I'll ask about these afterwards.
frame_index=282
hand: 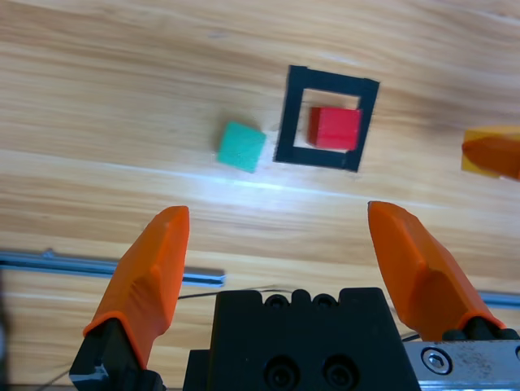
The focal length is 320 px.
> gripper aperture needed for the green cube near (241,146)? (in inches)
1.6
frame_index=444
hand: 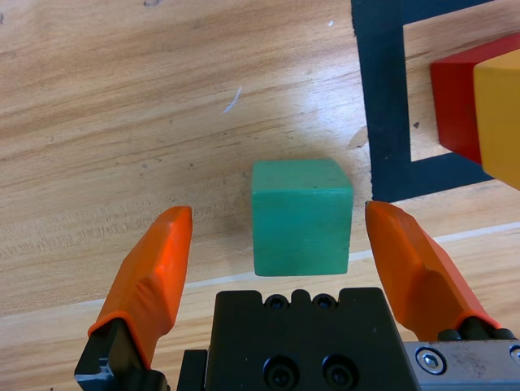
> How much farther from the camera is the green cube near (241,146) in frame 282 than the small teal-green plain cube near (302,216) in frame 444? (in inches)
7.3
